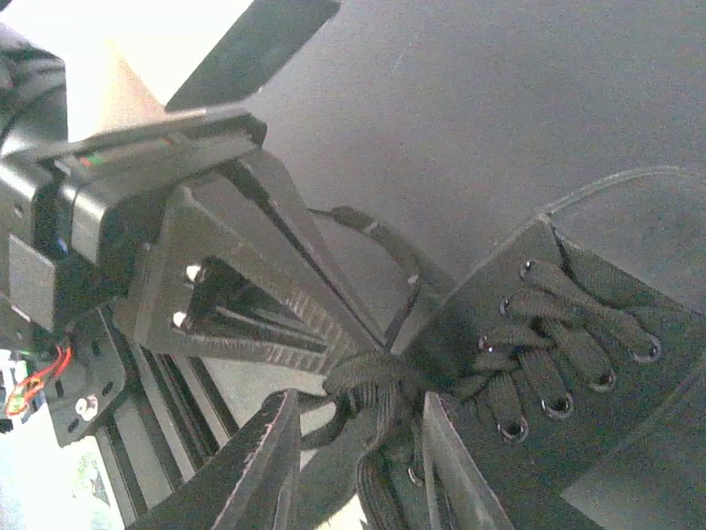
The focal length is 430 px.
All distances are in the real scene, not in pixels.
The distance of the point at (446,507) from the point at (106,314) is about thirty centimetres.
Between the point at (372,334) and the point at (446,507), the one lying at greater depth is the point at (372,334).
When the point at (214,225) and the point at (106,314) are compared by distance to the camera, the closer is the point at (214,225).
